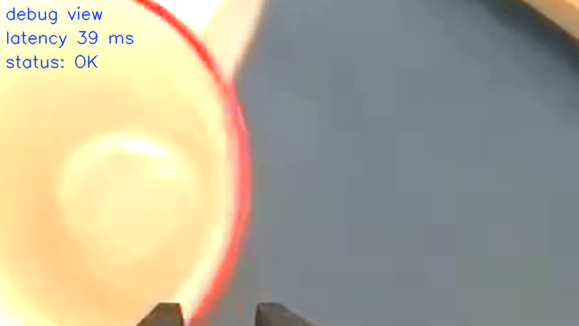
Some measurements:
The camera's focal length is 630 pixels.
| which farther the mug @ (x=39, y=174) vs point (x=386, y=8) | Point (x=386, y=8). |
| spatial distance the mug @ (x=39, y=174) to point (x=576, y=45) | 7.5 in. |
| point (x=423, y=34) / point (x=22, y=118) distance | 6.0 in. |
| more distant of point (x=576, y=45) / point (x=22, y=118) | Point (x=576, y=45). |
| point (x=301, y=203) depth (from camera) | 9.3 in. |
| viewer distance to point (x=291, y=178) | 9.4 in. |
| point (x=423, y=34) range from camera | 9.8 in. |
